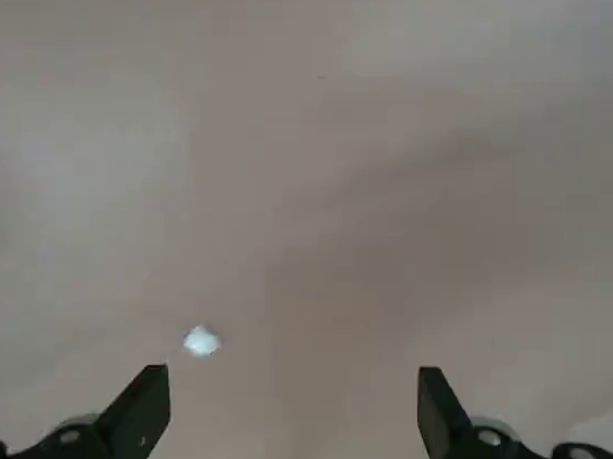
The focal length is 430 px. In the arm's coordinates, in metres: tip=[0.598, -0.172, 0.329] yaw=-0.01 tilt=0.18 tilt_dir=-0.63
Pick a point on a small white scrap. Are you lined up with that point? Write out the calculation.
Small white scrap: at (201, 343)
Where the gripper would land: (273, 214)
Offset right in the image ≈ -0.088 m
Offset up in the image ≈ -0.152 m
Image right, in the arm's axes = (cos(yaw), sin(yaw)) = (cos(-0.01), sin(-0.01)) = (1.000, -0.010)
Image up, in the arm's axes = (-sin(yaw), cos(yaw)) = (0.010, 1.000)
Move = offset right × image right + offset up × image up = -0.088 × (1.000, -0.010) + (-0.152) × (0.010, 1.000) = (-0.090, -0.151) m
Goal = tip + move = (0.598, -0.172) + (-0.090, -0.151) = (0.508, -0.323) m
Length of the move = √((-0.090)² + (-0.151)²) = 0.176 m
Lined up (within 0.02 m)? 0.176 ≥ 0.02, so no
